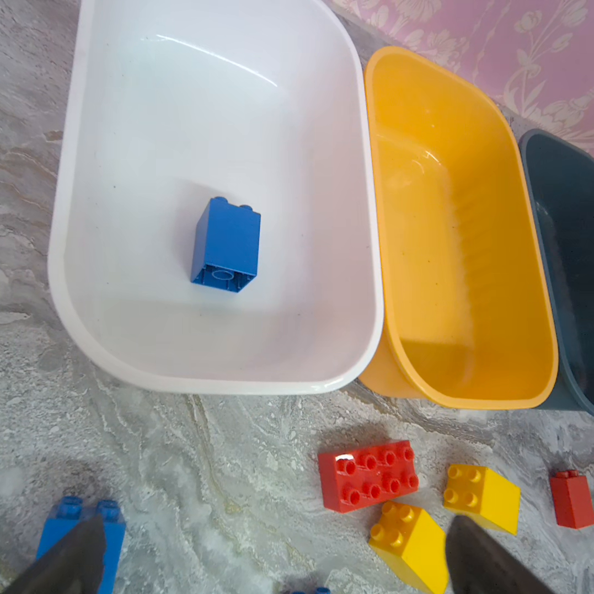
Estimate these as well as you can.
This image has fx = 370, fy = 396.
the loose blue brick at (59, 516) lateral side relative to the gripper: left
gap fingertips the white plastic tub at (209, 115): 25.5 cm
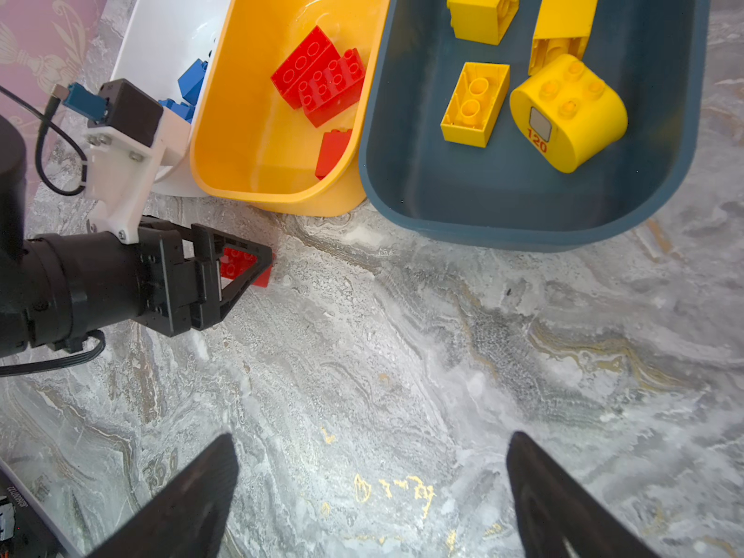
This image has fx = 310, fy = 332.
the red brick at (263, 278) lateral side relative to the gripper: left
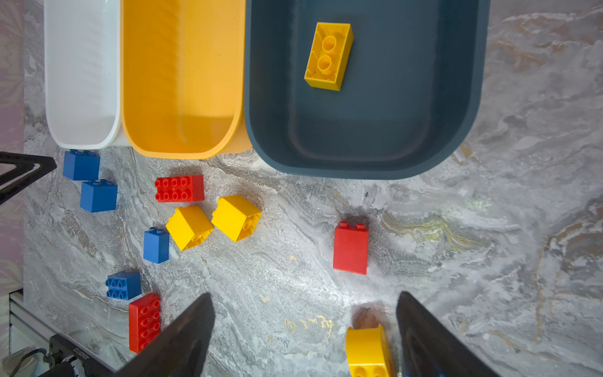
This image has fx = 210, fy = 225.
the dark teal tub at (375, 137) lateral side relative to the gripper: right
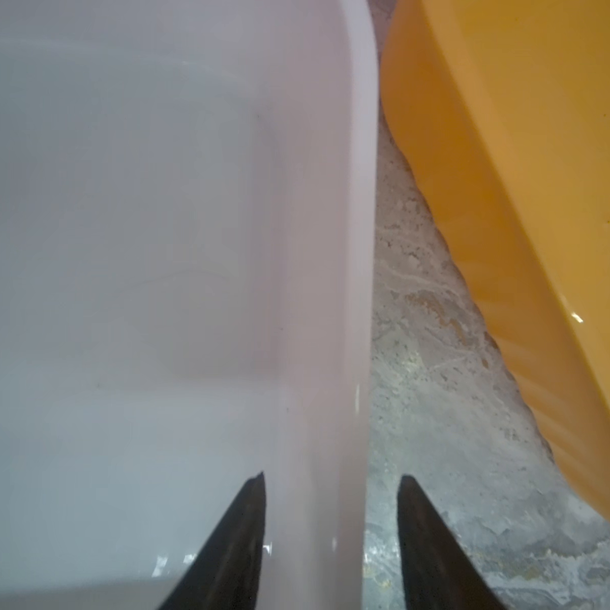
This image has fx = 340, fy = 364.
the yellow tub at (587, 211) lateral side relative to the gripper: right
